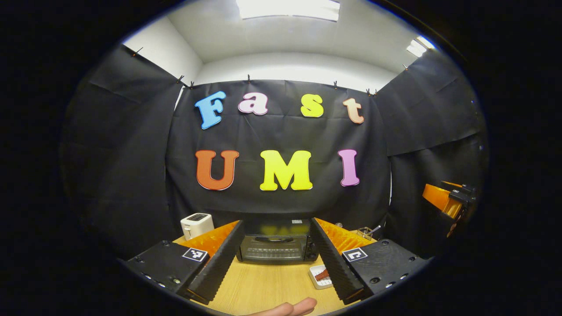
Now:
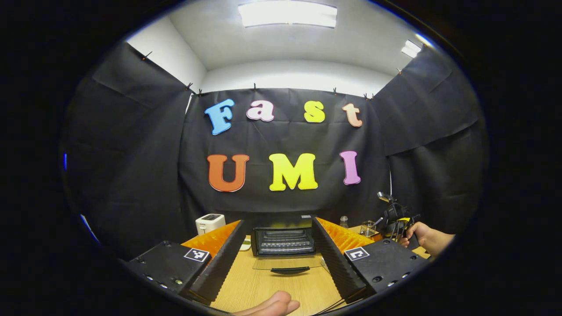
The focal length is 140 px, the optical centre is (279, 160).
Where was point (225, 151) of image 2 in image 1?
[214, 146]
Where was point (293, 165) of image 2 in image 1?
[286, 163]
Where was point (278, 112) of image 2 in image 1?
[272, 105]
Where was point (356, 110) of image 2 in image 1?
[358, 106]
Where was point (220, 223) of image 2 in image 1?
[206, 224]
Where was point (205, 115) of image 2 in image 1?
[195, 108]
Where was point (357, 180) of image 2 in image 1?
[356, 181]
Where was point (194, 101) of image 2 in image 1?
[185, 94]
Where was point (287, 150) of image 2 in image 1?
[280, 146]
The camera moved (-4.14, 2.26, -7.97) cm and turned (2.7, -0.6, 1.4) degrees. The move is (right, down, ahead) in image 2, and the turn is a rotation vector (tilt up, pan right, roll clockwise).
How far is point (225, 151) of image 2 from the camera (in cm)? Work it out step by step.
In image 1: (214, 146)
Lens distortion: too large to triangulate
Estimated depth ≈ 95.4 cm
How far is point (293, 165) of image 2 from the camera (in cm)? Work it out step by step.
In image 1: (286, 163)
Lens distortion: small
With the camera's turn undone = (286, 163) rotated by (-2.7, 0.6, -1.4) degrees = (288, 169)
Disparity in x = 288 - 293 = -5 px, too small to triangulate
Estimated depth ≈ 97.4 cm
